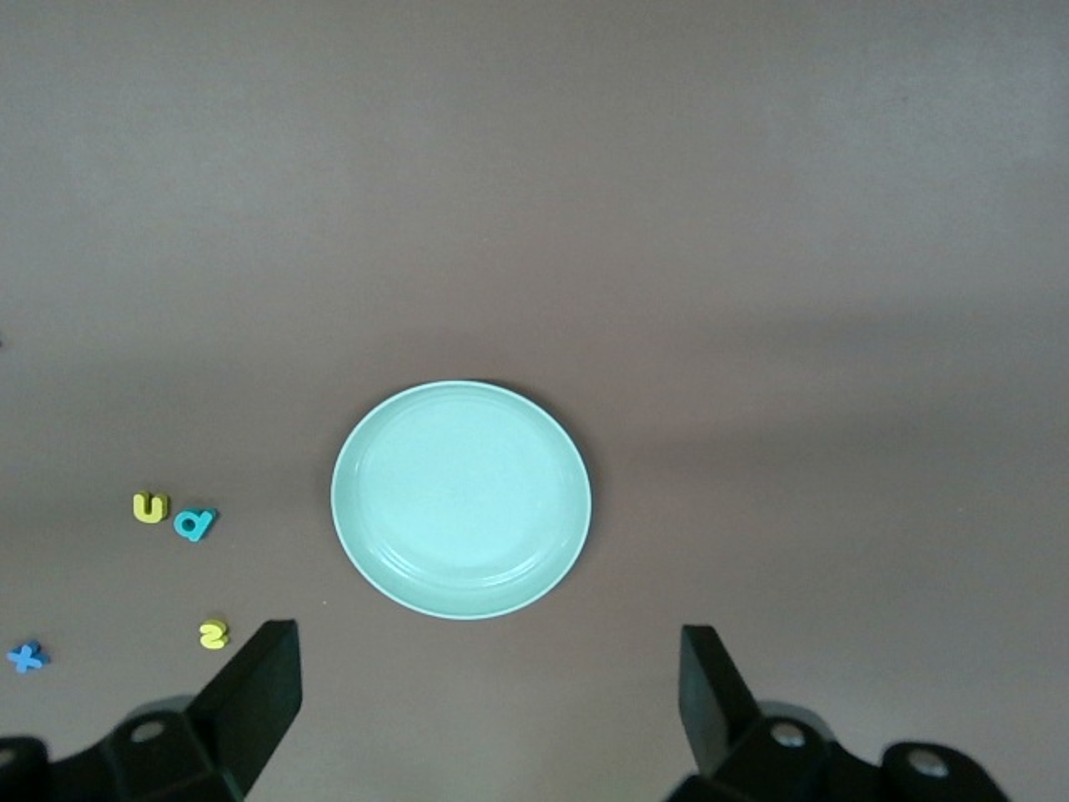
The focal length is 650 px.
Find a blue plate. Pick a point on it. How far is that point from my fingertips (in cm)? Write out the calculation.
Where the fingertips would meet: at (496, 639), depth ≈ 16.4 cm
Blue plate: at (461, 485), depth ≈ 51.1 cm
Ahead = object depth - fingertip depth = 51.1 - 16.4 = 34.7 cm
Right of the fingertips ≈ -5.0 cm
Down from the fingertips ≈ 0.5 cm
Straight-line distance = √(ahead² + right² + down²) = √(34.7² + (-5.0)² + 0.5²) = 35.1 cm
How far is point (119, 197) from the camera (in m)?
0.458
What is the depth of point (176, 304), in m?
0.479
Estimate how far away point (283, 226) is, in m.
0.462
